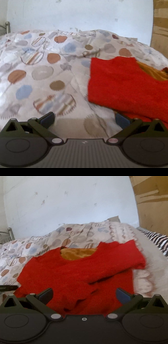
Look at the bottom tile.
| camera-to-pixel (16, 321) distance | 3.9 centimeters |
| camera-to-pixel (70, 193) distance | 115.3 centimeters |
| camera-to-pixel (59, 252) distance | 40.1 centimeters |
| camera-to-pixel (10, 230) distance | 144.2 centimeters |
